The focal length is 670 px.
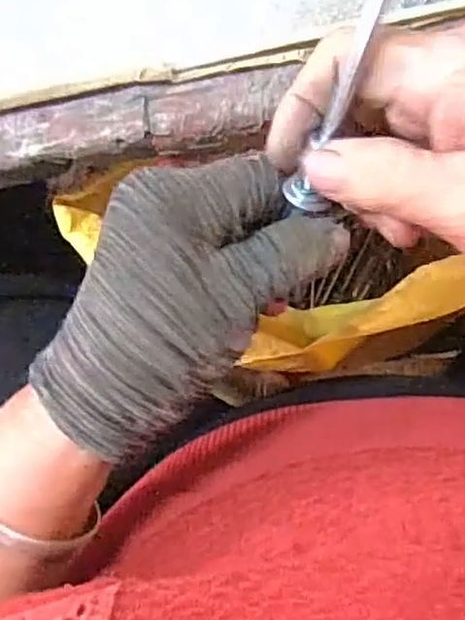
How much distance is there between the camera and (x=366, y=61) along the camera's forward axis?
0.204 m

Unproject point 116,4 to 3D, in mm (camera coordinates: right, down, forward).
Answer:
(-55, -147, 313)

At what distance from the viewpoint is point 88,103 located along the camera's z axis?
0.318 metres

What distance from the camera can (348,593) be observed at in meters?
0.206

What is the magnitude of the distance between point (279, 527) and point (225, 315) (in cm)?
8.9

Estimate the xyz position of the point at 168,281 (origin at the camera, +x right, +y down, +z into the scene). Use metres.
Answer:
(-0.021, -0.010, 0.224)

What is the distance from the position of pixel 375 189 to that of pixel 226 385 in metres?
0.276

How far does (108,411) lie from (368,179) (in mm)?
114

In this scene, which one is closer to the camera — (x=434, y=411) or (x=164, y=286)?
(x=164, y=286)

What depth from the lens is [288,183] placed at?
0.239m

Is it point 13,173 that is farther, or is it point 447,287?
point 447,287

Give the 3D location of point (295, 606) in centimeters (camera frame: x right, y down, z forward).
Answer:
(1.9, 8.7, 20.3)

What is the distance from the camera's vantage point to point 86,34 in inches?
12.37

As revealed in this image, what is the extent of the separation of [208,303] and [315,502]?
93 millimetres

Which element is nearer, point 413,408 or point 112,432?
point 112,432

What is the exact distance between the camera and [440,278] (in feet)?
1.218

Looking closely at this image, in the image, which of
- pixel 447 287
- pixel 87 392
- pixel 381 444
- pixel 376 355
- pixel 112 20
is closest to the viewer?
pixel 87 392

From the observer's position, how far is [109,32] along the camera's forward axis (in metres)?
0.313

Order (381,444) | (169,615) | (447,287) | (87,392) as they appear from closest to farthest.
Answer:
1. (169,615)
2. (87,392)
3. (381,444)
4. (447,287)

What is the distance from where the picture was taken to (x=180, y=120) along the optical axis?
31.5 cm

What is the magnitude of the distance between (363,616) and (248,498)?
86 mm

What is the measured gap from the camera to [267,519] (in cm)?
26.4

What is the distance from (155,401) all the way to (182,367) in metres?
0.015
